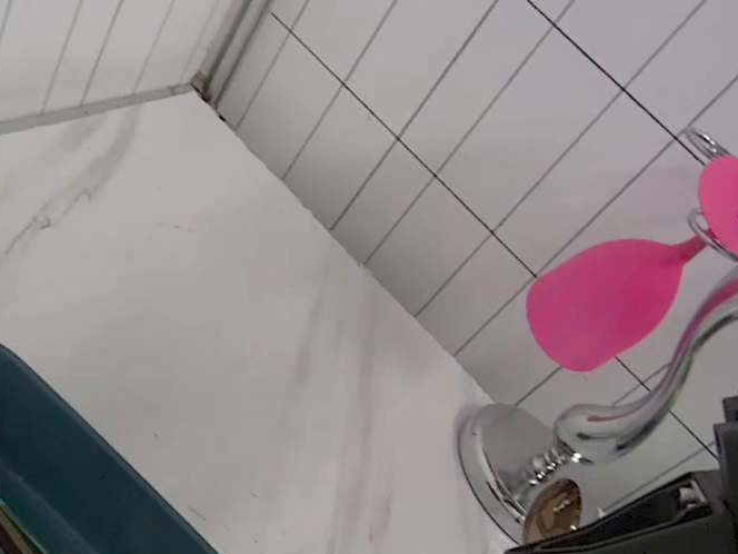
whats closer to the camera point x=211, y=497 or point x=260, y=215
Answer in a sentence.
=> It's point x=211, y=497.
please estimate depth for point x=381, y=182
Report lengths in centimeters. Tell me briefly.
=> Looks like 83.1 centimeters.
what is distance of point x=86, y=397 to the camera
Report lengths in centimeters. Tell me briefly.
=> Close to 47.6 centimeters.
If I'm looking through this camera, how far away is point x=233, y=310? Report lengths in centimeters. Tell me briefly.
=> Roughly 63.5 centimeters.
Determine whether point x=672, y=520 or point x=645, y=209 is closer to the camera. Answer in a sentence.
=> Pretty sure it's point x=672, y=520.
Give the 3D distance separating point x=233, y=310 and point x=672, y=520. Report lengths in centimeters. Tell me briefly.
=> roughly 42.3 centimeters
From point x=211, y=497, how far is point x=381, y=182? Report lengths in centimeters. Tell me briefly.
=> roughly 42.9 centimeters
